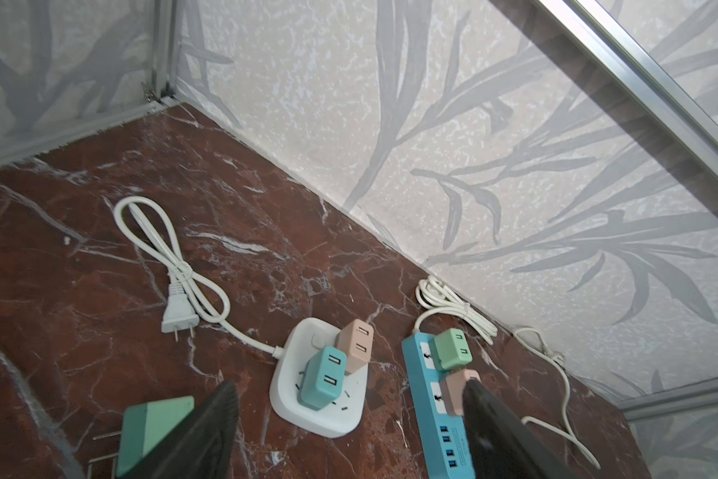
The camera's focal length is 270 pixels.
To line up with the gripper, the round white hub should be shifted sideways, as seen in the image, to the right.
The pink plug at 356,344 reaches the round white hub at 296,403 after moving, by the camera's directions, 5.9 cm left, 4.6 cm down and 1.9 cm back.
